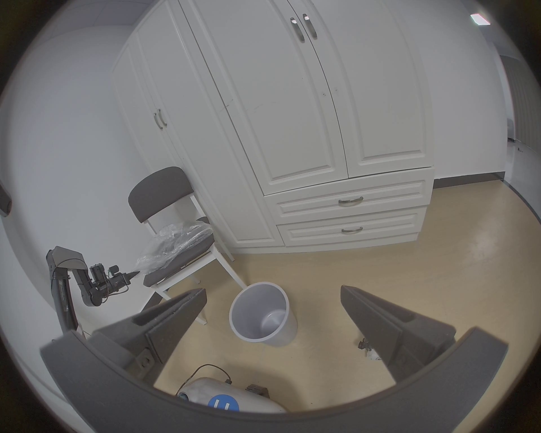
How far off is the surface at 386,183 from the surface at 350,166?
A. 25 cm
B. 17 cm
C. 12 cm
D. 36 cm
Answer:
B
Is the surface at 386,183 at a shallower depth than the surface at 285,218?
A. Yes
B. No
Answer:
A
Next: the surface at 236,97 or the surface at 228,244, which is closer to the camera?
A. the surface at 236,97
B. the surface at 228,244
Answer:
A
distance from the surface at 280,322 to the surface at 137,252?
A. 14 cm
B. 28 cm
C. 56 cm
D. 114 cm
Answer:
D
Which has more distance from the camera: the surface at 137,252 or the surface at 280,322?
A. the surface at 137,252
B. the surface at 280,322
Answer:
A
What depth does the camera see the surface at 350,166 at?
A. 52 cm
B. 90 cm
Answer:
A
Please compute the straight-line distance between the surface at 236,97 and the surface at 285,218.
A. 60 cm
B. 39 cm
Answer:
A
